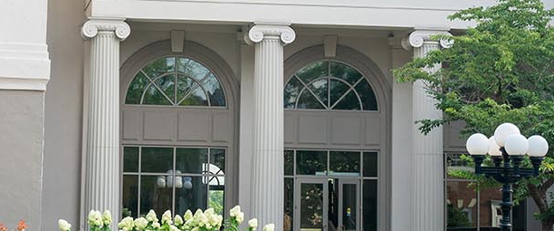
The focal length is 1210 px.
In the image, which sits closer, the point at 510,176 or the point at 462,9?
the point at 510,176

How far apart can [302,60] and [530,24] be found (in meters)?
7.68

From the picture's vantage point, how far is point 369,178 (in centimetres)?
3308

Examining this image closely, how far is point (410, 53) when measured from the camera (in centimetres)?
3246

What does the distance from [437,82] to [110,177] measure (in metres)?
7.97

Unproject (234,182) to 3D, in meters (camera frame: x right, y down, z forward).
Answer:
(-1.15, 1.79, 32.35)

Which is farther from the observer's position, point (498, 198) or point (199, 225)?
point (498, 198)

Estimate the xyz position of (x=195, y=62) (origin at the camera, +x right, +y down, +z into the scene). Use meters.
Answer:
(-2.19, -1.42, 32.57)

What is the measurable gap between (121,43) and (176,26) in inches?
61.0

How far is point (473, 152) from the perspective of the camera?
16.8 metres

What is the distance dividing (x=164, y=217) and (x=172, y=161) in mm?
11364

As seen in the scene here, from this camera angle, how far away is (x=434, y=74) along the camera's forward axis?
2807cm

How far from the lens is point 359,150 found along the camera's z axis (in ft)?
108

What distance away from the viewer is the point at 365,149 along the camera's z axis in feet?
108

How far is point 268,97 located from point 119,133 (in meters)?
3.91

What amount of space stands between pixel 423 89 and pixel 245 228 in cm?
563

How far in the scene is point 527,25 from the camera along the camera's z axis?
2754 cm

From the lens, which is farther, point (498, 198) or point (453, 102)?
point (498, 198)

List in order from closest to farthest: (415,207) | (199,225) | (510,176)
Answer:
1. (510,176)
2. (199,225)
3. (415,207)

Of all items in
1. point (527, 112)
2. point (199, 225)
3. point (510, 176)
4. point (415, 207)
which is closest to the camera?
point (510, 176)

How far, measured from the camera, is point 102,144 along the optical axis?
28.7 metres

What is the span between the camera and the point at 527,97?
1038 inches

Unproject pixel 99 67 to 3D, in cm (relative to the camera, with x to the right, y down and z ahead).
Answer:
(-428, -116, 2898)
